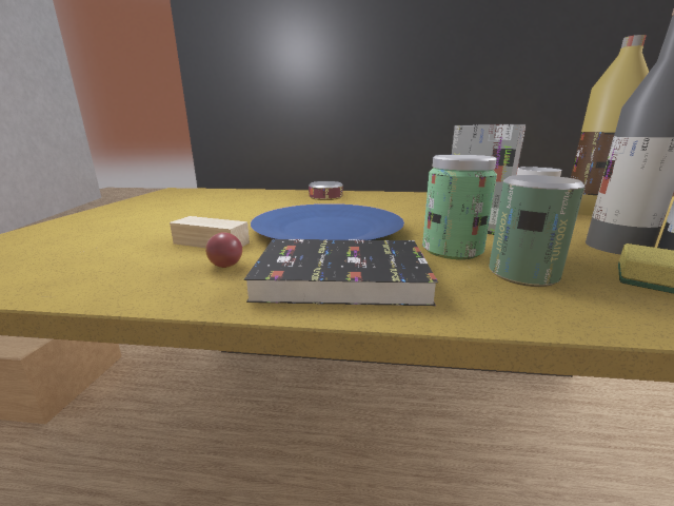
**Question:** what is distance of the surface at [278, 100] to the camera
In m, please. Format: JSON
**Answer:** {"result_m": 1.037}

**Question:** Please tell me whether the ball at [223, 250] or the can at [325, 190] is farther from the camera. Format: JSON
**Answer:** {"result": "can"}

**Question:** camera to the book at [341, 273] distance pls
In m, please. Format: JSON
**Answer:** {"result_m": 0.329}

